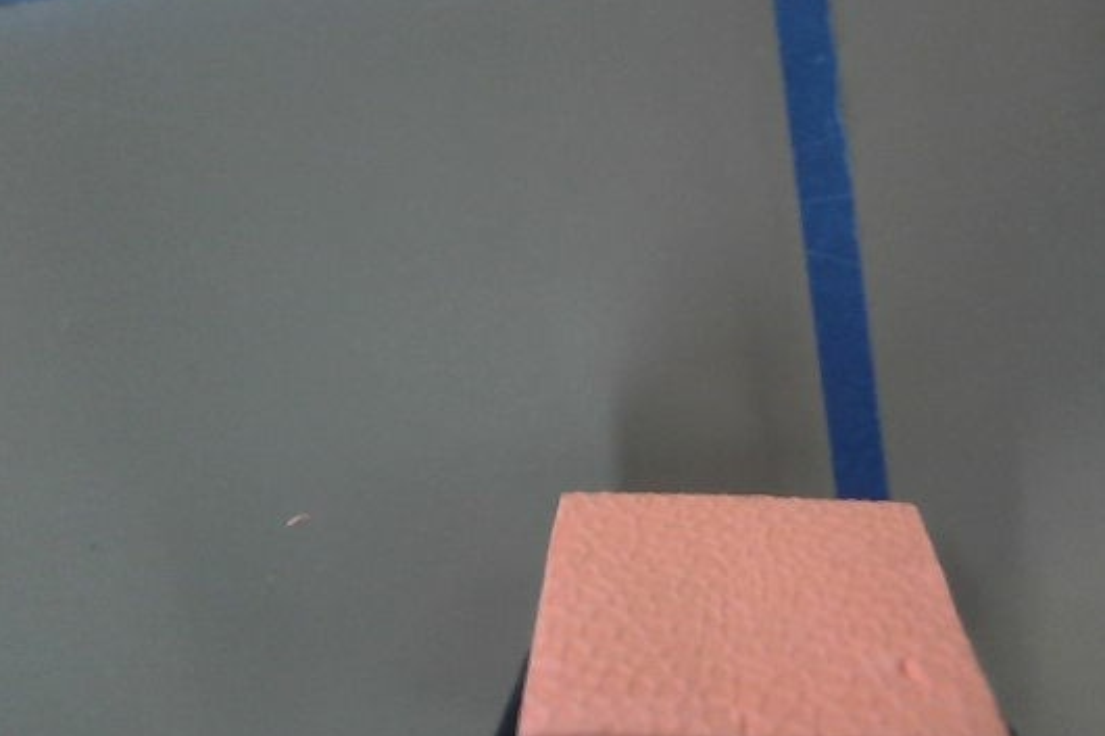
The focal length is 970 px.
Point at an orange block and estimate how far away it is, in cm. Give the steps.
Position in the image: (755, 672)
Edges: (530, 669), (978, 669)
Size in the image = 978 - 530 = 448 px
Real size ~ 5.6 cm
Distance = focal length * real size / size in the image = 970 * 5.6 / 448 = 12.1 cm
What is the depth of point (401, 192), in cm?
18.1
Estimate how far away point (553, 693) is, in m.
0.115
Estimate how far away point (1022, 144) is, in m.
0.172
